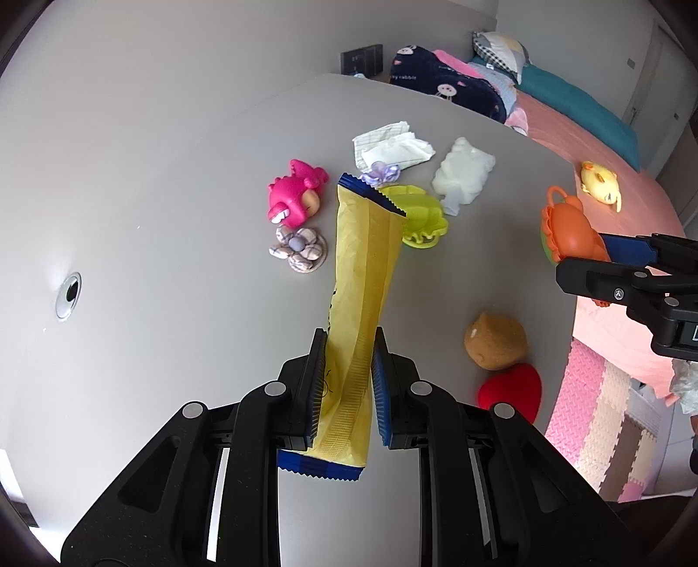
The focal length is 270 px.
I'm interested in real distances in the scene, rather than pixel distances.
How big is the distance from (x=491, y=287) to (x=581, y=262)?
0.104 meters

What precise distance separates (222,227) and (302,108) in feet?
0.786

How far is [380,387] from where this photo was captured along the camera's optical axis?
0.263 ft

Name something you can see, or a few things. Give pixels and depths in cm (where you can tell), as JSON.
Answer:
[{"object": "crumpled white tissue packet", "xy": [390, 146], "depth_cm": 24.6}, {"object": "red plush heart", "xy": [510, 391], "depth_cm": 13.2}, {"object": "bright pink plastic dinosaur toy", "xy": [294, 194], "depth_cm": 19.3}, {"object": "translucent white plastic mould", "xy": [462, 175], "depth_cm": 22.0}, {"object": "small grey-checked fabric flower", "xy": [299, 250], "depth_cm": 19.5}, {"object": "yellow plush duck", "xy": [602, 183]}]

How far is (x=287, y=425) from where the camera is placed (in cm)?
6.6

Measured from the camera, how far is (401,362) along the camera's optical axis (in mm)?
92

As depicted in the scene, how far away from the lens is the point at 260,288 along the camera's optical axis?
0.193 m

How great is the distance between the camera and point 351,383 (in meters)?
0.096

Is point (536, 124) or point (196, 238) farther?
point (536, 124)

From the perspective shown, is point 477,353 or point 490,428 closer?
point 490,428

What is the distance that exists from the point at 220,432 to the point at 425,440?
5.9cm

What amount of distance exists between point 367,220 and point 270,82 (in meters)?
0.395

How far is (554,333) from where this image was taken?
0.565 ft

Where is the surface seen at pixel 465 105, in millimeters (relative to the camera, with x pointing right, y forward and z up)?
(253, 466, 381)

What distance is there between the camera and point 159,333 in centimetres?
17.2

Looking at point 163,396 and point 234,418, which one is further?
point 163,396

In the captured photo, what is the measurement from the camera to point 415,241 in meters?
0.184

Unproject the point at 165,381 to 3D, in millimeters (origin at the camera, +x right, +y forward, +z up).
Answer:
(-136, 154, -76)
